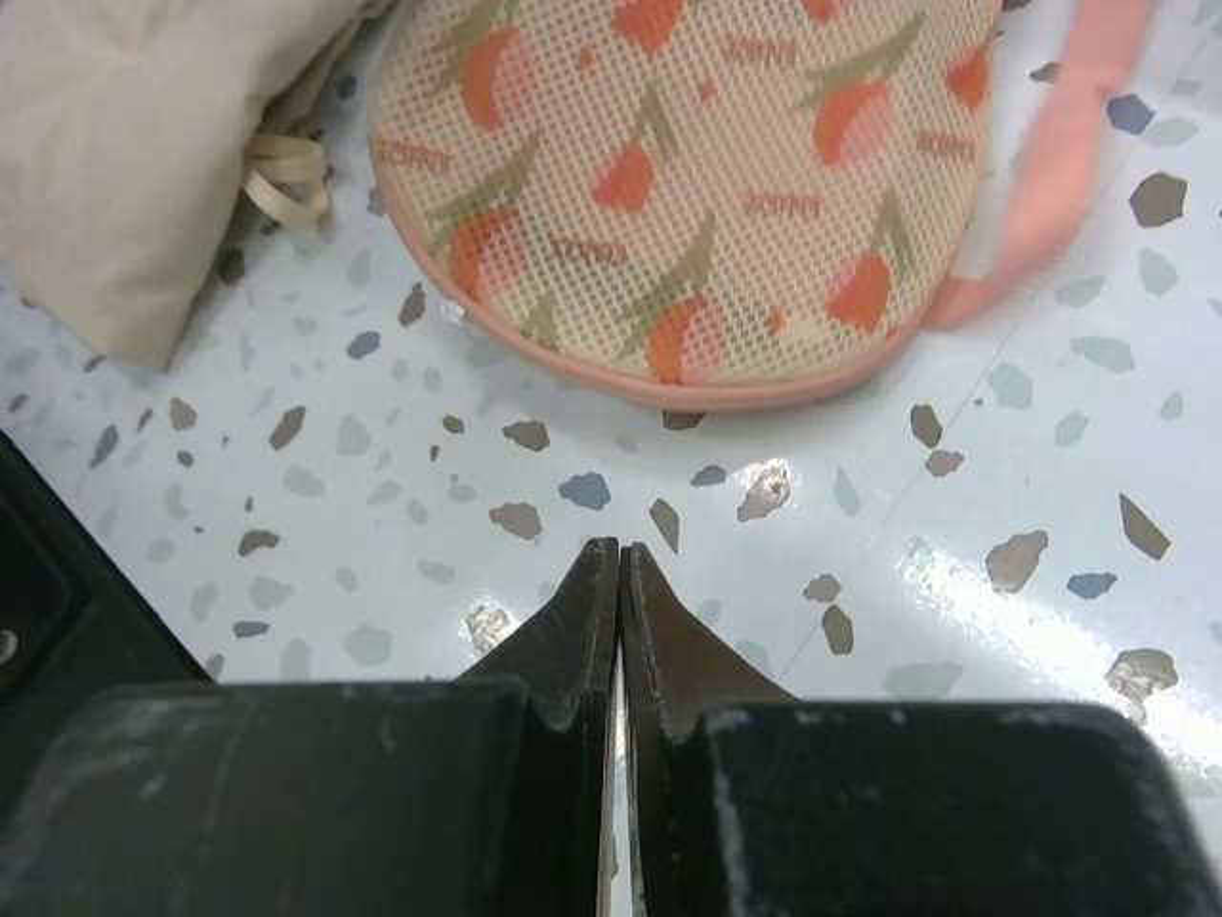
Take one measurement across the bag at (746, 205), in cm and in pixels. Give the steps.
True span ~ 20.6 cm
Edges: (388, 205), (1087, 205)
Span in the image = 1087 - 388 = 699 px
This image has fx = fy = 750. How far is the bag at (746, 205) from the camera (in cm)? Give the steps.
Depth = focal length * true span / span in the image = 750 * 20.6 / 699 = 22.1 cm
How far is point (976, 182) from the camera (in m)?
0.226
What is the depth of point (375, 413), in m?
0.291
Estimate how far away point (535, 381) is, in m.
0.272
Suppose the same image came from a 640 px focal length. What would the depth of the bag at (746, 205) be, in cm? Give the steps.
Depth = focal length * true span / span in the image = 640 * 20.6 / 699 = 18.9 cm
